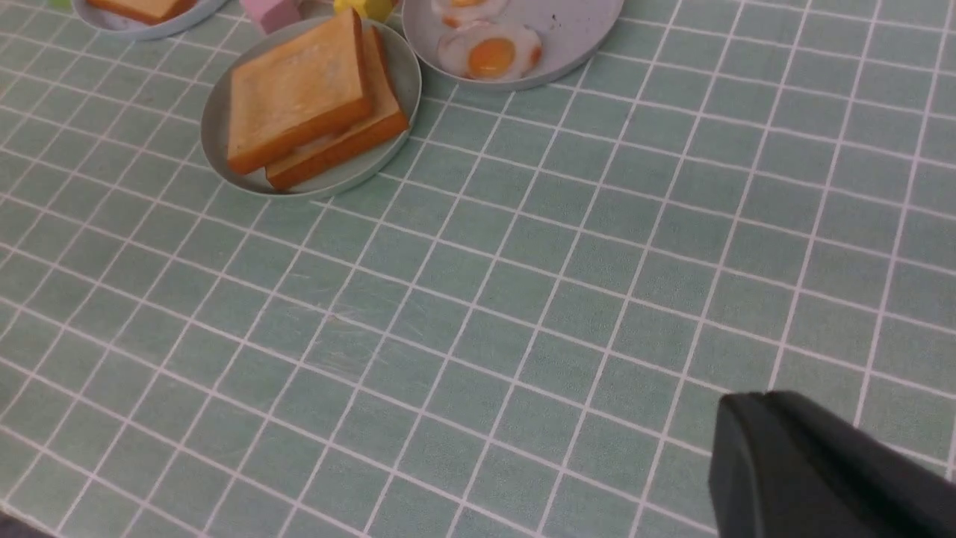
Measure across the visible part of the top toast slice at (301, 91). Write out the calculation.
True span: about 11.3 cm
Opposite edges: (229, 130), (363, 59)
Apparent span = sqrt((363 - 229)^2 + (130 - 59)^2) = 152 px
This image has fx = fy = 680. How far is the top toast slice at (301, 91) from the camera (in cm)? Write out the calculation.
Depth = focal length * true span / apparent span = 680 * 11.3 / 152 = 50.6 cm
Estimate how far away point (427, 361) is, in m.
0.45
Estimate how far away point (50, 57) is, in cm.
67.2
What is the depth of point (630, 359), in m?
0.42
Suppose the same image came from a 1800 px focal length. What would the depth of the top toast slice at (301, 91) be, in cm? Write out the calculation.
Depth = focal length * true span / apparent span = 1800 * 11.3 / 152 = 133.8 cm
